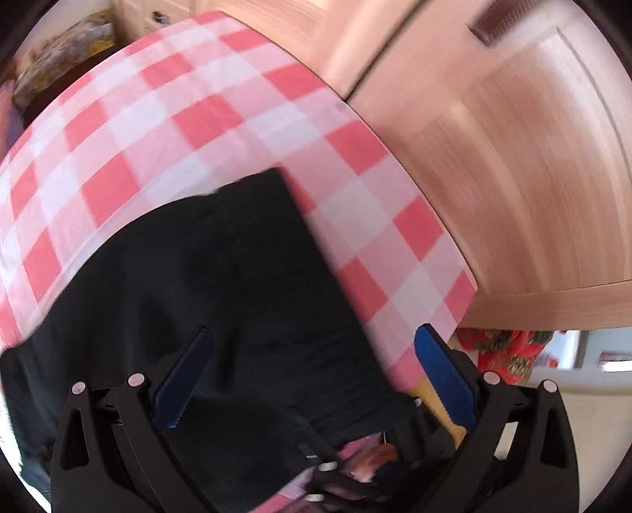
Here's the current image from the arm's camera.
[request] In three-dimensional space, how far apart are the surface at x=145, y=422 and the surface at x=453, y=88? (in cm)
[reply] 31.1
[request] Please give distance of the surface at x=323, y=200 from the surface at x=241, y=167. (in cm)
[reply] 8.1
[request] distance from camera to the surface at x=268, y=139? (in cm)
[reply] 21.3
[request] what depth is the surface at x=453, y=88 at
(in cm)
[reply] 16.9
